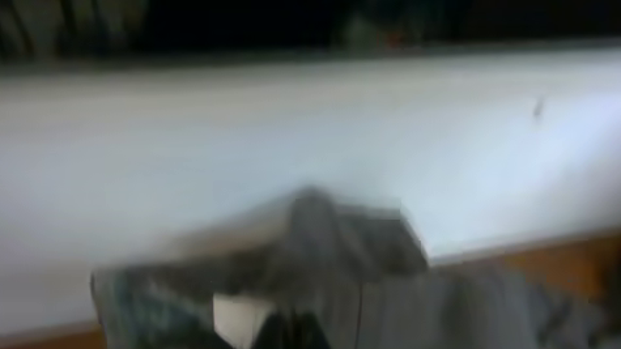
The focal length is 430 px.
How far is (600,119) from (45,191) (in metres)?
0.799

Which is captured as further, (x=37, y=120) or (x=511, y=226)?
(x=511, y=226)

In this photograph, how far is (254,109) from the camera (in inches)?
18.86

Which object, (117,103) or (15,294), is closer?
(117,103)

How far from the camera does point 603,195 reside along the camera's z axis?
33.33 inches

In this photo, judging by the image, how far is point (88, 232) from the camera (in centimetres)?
52.9

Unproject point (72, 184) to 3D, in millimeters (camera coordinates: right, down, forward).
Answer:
(-272, 12, 474)

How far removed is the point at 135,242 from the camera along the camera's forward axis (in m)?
0.566

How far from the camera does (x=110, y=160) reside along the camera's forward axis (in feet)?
1.535

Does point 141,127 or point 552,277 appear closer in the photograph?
point 141,127

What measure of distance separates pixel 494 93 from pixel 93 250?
57.6cm

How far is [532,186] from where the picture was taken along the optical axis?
758 mm

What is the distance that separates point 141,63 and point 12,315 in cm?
44.0

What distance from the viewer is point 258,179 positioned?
21.90 inches

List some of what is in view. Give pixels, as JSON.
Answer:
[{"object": "grey-olive shorts", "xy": [439, 328]}]

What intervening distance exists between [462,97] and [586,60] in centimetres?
19.0

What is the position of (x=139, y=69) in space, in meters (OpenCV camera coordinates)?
(-0.173, -0.105, 0.423)

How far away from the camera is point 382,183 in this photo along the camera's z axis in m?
0.635
